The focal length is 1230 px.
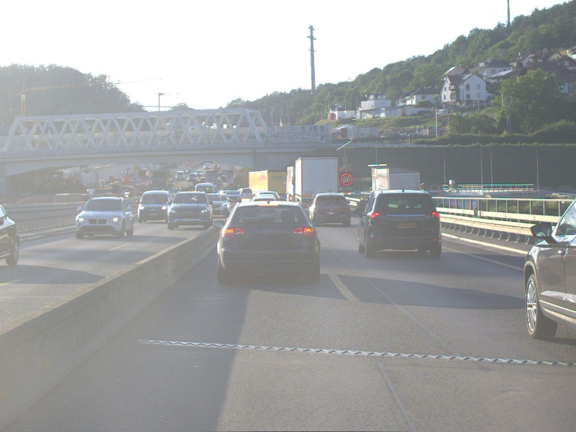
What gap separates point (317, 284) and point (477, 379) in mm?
10352

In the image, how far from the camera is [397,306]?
1655cm

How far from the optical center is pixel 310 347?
12277 millimetres

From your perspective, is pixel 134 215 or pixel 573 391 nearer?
pixel 573 391

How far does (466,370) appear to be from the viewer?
1059 cm

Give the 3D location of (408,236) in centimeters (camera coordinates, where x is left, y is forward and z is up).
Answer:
(-278, 2836, -47)

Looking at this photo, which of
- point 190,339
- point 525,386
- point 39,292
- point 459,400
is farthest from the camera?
point 39,292

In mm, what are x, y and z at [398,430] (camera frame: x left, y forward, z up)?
(-715, 7997, -1378)

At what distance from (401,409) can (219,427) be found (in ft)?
4.75

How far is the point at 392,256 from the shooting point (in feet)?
93.1

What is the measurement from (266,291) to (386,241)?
9.15 m

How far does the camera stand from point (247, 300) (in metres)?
17.7

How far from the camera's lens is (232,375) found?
10.4 m

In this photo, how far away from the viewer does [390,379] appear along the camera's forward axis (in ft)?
33.6

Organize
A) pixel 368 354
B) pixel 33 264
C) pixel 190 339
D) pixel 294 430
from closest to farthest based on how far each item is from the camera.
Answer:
pixel 294 430 < pixel 368 354 < pixel 190 339 < pixel 33 264

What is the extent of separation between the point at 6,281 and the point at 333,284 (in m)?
6.11

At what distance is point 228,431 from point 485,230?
36.1 meters

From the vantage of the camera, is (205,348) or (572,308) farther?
(205,348)

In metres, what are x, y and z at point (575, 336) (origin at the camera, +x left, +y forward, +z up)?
(-2.74, 11.76, -1.14)

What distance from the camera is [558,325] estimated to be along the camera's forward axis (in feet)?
39.1

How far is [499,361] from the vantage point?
11079 mm

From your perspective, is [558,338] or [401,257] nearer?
[558,338]

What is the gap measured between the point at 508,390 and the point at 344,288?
34.6ft
